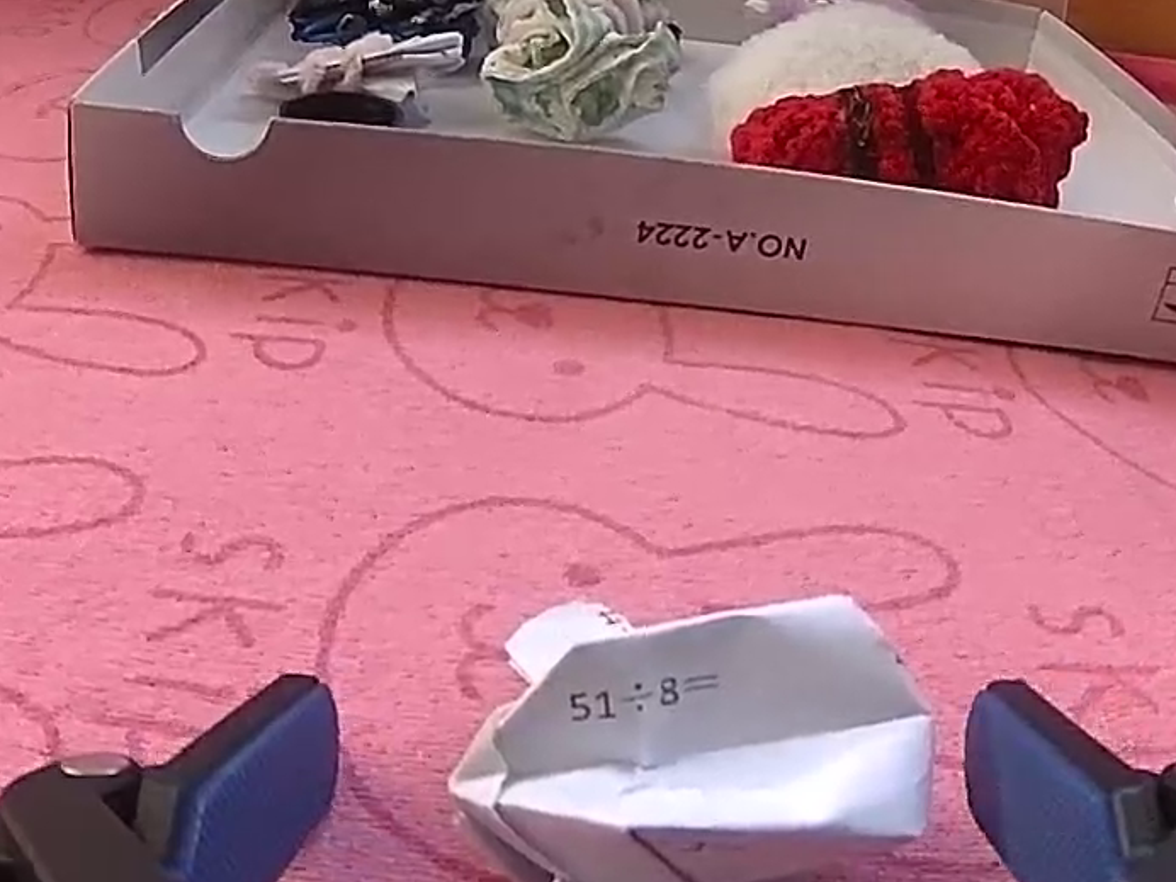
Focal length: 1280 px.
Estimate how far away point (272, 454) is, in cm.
21.7
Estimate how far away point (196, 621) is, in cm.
18.0
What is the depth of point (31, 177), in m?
0.297
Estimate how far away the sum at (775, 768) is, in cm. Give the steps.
Actual size ≈ 5.0 cm
Edge pixels: (505, 872), (929, 710)
Size in pixels = √((929 - 505)² + (872 - 710)²) = 454 px
Depth = focal length × actual size / size in pixels = 1280 × 5.0 / 454 = 14.1 cm
